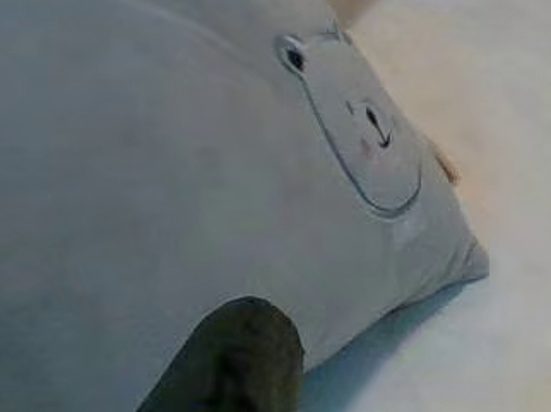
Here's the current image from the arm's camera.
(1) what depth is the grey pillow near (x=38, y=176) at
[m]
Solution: ~0.190 m
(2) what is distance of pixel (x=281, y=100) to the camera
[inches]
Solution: ~10.5 in
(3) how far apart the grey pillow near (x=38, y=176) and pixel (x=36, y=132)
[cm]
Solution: ~1.3 cm
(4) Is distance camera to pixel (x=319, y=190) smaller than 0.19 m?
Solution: No
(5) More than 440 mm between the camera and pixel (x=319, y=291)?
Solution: No
